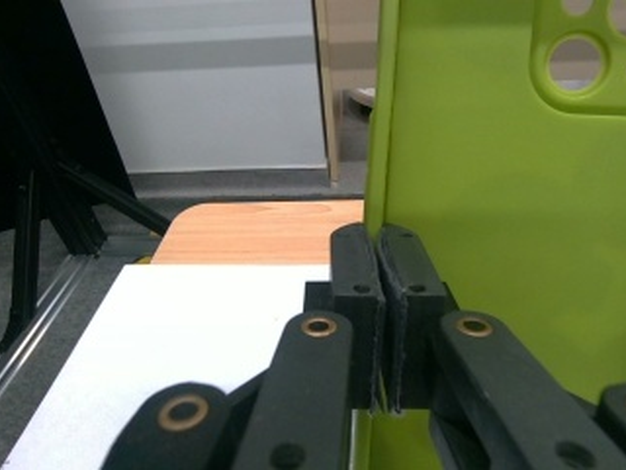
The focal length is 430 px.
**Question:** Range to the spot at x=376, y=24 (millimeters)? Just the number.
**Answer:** 1141

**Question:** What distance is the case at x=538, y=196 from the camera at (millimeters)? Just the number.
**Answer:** 132

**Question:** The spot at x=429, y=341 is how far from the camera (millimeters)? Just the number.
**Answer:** 77

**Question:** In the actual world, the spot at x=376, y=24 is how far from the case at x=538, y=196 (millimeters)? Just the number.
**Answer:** 1158

